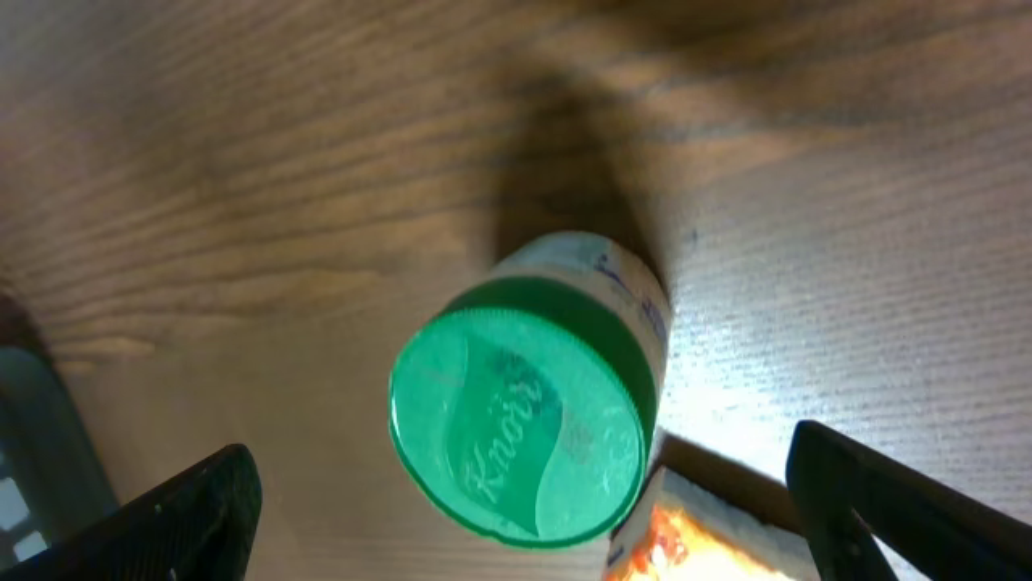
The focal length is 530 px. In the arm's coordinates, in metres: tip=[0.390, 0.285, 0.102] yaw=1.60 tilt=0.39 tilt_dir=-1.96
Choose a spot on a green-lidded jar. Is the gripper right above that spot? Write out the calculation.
Green-lidded jar: at (528, 372)
Going straight down, the gripper lands at: (551, 414)
Gap right in the image ≈ -0.006 m
Gap up in the image ≈ 0.009 m
Image right, in the arm's axes = (cos(yaw), sin(yaw)) = (cos(1.60), sin(1.60)) = (-0.029, 1.000)
Image up, in the arm's axes = (-sin(yaw), cos(yaw)) = (-1.000, -0.029)
Move = gap right * image right + gap up * image up = -0.006 * (-0.029, 1.000) + 0.009 * (-1.000, -0.029) = (-0.009, -0.006) m
Goal = tip + move = (0.390, 0.285) + (-0.009, -0.006) = (0.381, 0.279) m
Distance to move = sqrt((-0.009)^2 + (-0.006)^2) = 0.011 m
Lined up (within 0.02 m)? 0.011 < 0.02, so yes
